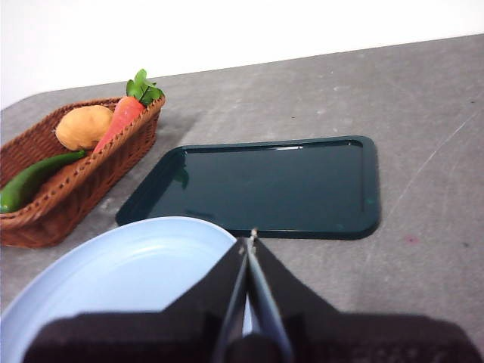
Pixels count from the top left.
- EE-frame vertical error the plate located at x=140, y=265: 11 cm down
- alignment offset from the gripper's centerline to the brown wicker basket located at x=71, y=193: 18 cm left, 6 cm down
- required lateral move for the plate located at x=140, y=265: Left
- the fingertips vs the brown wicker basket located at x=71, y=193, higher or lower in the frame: Lower
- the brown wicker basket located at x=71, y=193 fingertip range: 28 cm
